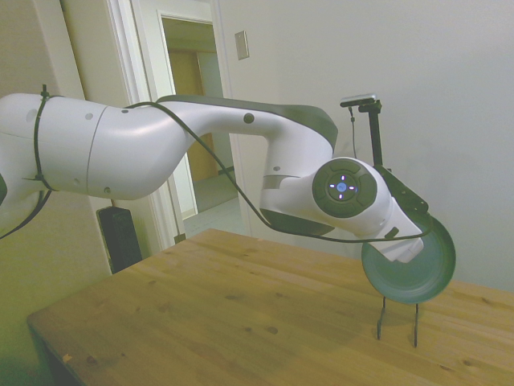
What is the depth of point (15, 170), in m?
0.31
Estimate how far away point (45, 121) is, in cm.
31.3
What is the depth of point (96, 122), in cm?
33.5
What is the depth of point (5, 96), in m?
0.32
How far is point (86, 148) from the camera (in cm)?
32.1
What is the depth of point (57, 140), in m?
0.31
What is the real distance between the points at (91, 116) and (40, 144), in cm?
5.5
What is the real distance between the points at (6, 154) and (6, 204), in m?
0.05
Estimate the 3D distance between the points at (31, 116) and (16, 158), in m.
0.04
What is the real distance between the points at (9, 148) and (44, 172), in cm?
3.7
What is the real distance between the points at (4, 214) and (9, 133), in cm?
8.7
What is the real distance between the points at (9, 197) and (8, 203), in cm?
0.9
